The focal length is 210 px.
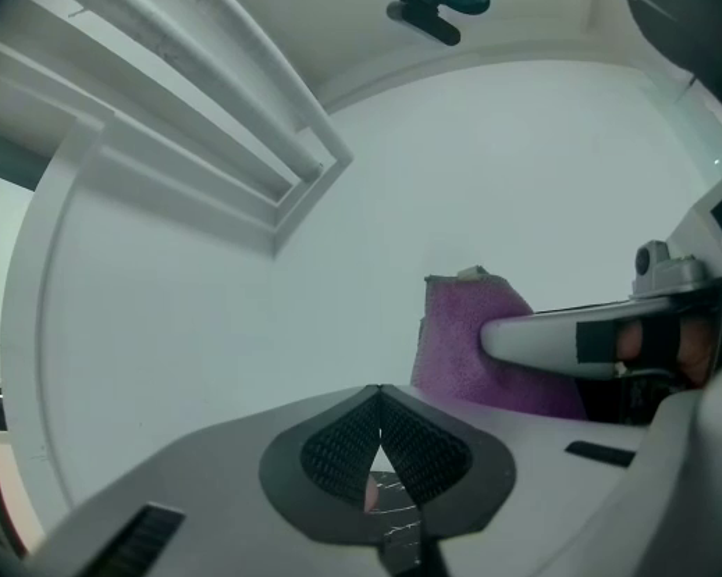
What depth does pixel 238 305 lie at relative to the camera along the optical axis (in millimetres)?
818

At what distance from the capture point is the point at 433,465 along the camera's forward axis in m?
0.067

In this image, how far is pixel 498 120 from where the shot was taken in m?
0.627

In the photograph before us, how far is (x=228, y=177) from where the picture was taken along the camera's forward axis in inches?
32.32

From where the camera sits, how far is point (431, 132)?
29.78 inches

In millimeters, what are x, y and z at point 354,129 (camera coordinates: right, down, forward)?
(-51, -837, 959)

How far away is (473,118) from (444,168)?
0.306m

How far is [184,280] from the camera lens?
2.059ft

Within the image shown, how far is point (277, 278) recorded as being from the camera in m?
0.983

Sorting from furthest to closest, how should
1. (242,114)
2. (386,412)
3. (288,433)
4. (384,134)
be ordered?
1. (384,134)
2. (242,114)
3. (386,412)
4. (288,433)

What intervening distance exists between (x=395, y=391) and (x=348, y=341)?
0.717m

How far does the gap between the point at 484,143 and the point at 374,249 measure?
619 millimetres

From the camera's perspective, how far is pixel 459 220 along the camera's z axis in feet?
2.196

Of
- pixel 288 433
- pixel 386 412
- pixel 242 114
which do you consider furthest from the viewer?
pixel 242 114

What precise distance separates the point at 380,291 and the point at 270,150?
779 mm

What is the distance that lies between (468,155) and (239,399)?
4.333ft

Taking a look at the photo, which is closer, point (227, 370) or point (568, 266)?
point (568, 266)

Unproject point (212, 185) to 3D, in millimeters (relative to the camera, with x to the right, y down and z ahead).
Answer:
(-632, -428, 745)

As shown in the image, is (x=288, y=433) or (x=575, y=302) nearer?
(x=288, y=433)

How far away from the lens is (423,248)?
0.717 metres

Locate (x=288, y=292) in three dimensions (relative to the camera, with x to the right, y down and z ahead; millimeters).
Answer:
(-331, 19, 944)

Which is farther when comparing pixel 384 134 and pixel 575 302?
pixel 384 134

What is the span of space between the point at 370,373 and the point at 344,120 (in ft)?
4.279
